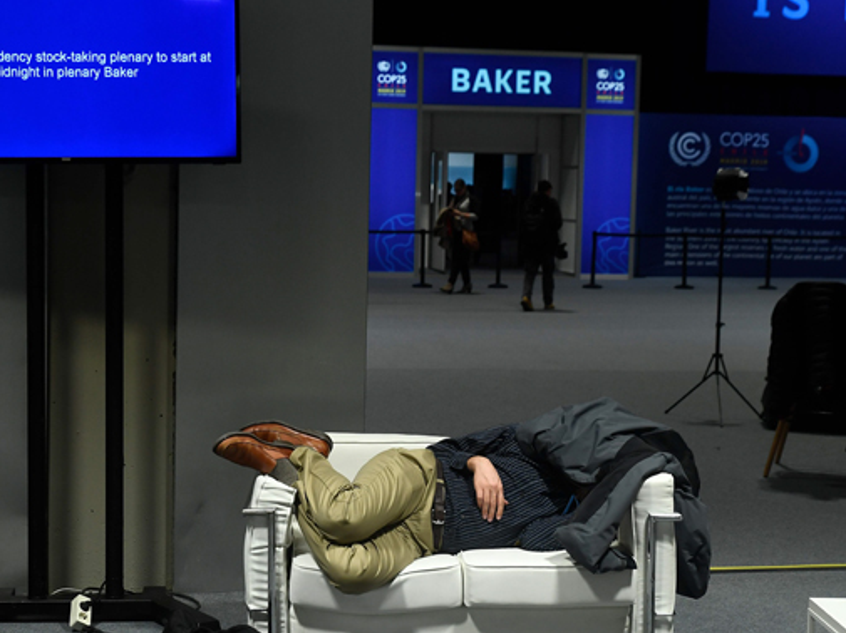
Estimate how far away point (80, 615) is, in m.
4.043
